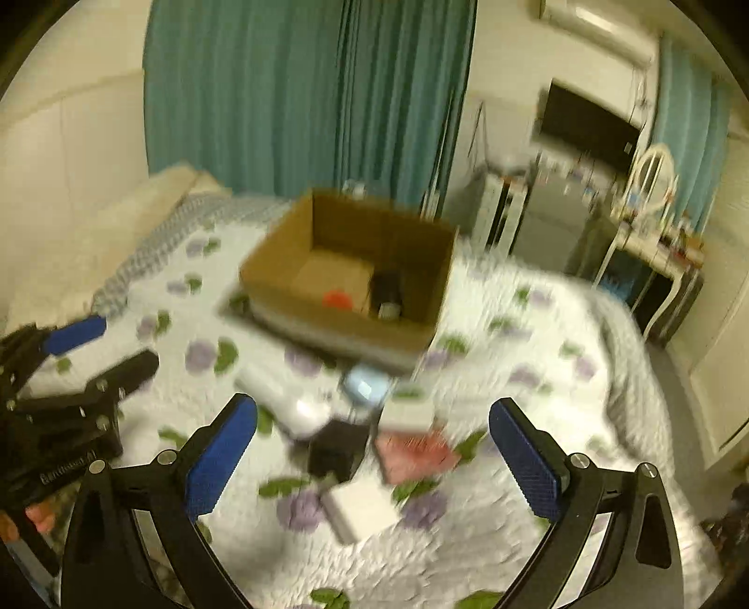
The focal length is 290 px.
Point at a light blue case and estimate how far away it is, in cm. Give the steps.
Location: (365, 386)
Opposite edges: (342, 377), (386, 395)
Apparent span = sqrt((386 - 342)**2 + (395 - 377)**2) = 48 px
True span ~ 5.4 cm
Depth = focal length * true span / apparent span = 290 * 5.4 / 48 = 32.6 cm
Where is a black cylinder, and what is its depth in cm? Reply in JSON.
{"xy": [385, 292], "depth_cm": 41.6}
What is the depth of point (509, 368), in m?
0.310
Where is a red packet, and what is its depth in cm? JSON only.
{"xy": [416, 452], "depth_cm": 25.8}
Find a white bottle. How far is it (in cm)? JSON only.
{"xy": [285, 398], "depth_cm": 26.3}
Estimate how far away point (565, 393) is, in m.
0.292
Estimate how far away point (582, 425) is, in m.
0.253
